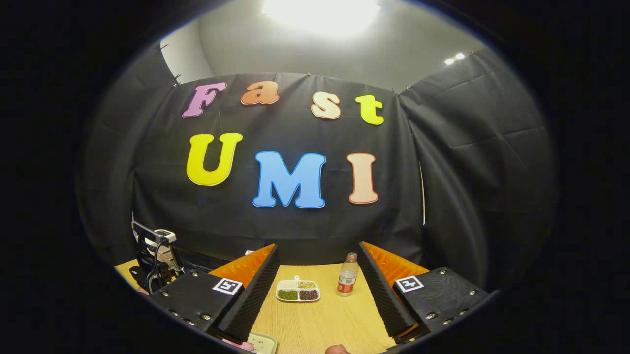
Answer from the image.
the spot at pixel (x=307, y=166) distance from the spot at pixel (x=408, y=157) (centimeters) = 63.1
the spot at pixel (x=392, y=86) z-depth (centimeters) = 115.2
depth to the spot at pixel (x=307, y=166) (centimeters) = 74.2
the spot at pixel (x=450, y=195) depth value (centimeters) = 60.8
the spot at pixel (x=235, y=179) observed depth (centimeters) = 66.9
